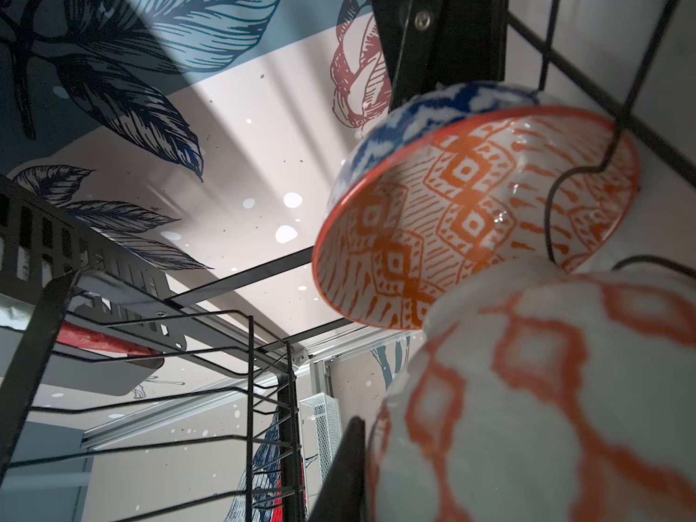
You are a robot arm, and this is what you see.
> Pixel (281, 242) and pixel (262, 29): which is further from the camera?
pixel (281, 242)
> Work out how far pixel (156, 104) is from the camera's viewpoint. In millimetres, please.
295
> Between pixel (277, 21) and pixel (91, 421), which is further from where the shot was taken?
pixel (91, 421)
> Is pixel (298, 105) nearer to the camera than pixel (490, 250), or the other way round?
pixel (490, 250)
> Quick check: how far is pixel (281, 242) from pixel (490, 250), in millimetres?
346
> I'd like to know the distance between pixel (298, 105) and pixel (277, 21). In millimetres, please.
67
